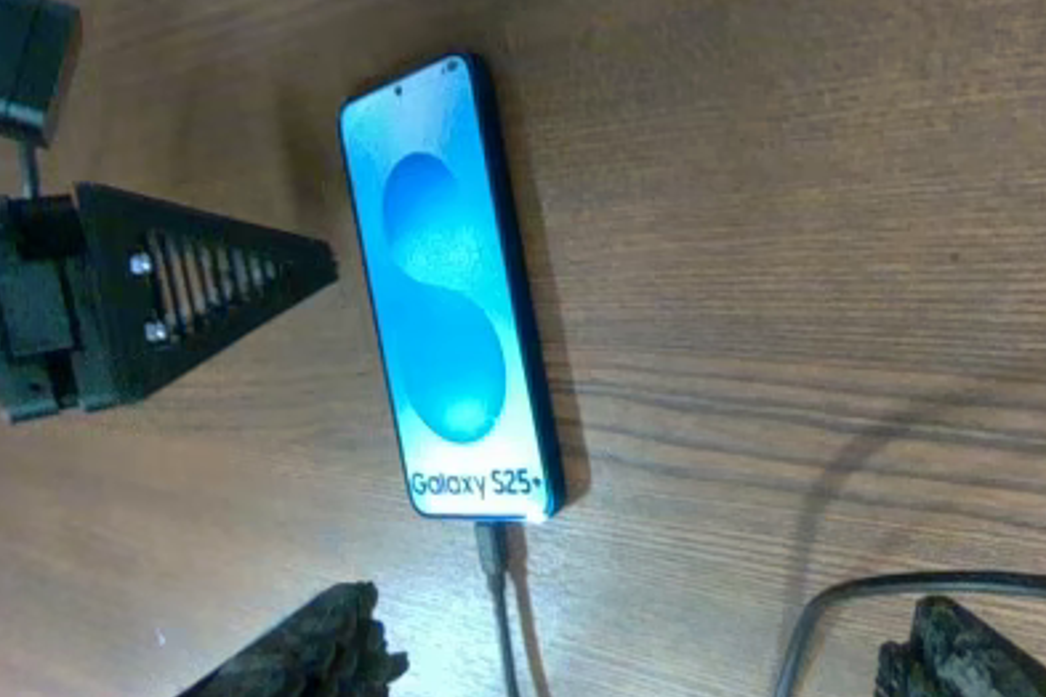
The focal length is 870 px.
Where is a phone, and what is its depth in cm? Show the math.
Location: (421, 134)
Endpoints: (409, 76), (492, 518)
Span in the image = √((492 − 409)² + (518 − 76)²) = 450 px
Actual span ≈ 15.8 cm
Distance = focal length × actual span / span in the image = 870 × 15.8 / 450 = 30.5 cm
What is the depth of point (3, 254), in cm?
24.7
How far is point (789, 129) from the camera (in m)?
0.237
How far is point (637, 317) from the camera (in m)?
0.272
